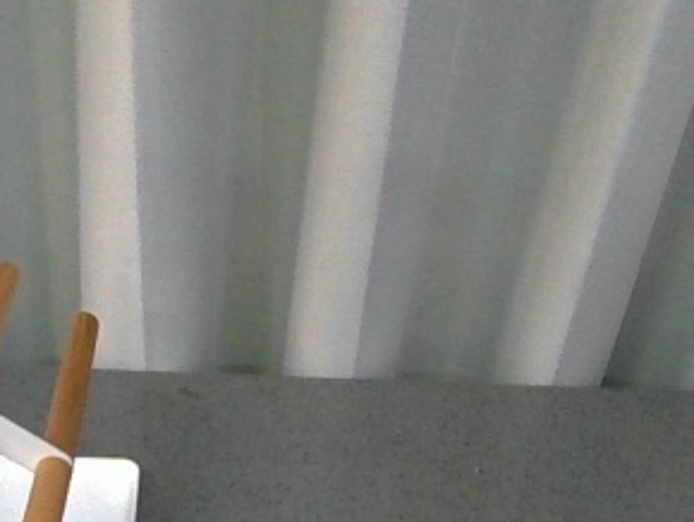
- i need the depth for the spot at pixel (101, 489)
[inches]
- About 21.0 inches.
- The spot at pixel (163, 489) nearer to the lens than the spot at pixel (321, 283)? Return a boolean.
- True
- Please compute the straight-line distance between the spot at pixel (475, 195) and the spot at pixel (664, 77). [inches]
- About 5.3 inches.
